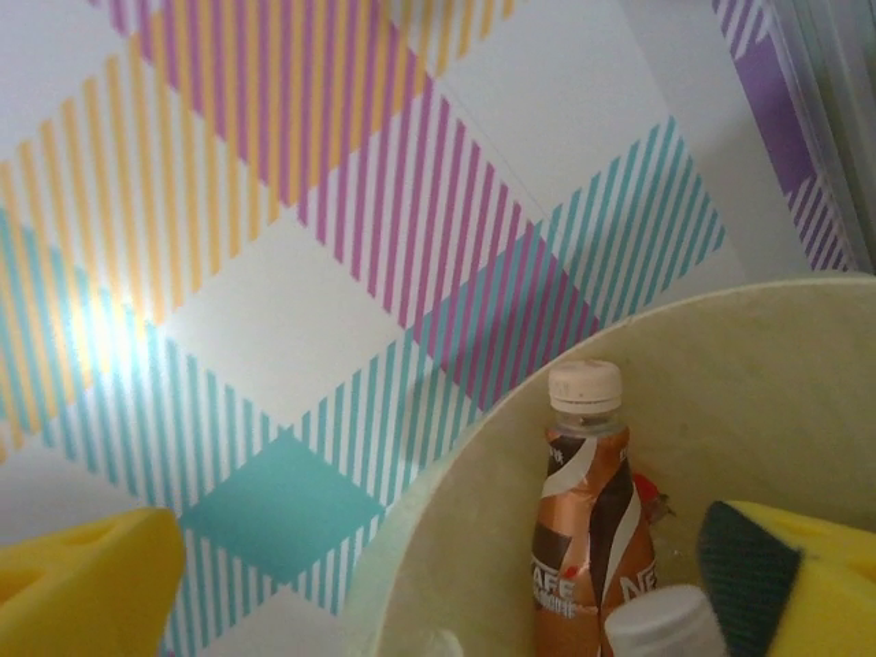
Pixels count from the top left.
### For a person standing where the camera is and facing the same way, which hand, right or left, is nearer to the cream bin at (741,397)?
Right

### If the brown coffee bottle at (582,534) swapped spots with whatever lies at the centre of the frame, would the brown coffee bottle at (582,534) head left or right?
Left

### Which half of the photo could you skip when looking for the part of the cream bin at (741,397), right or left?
Left

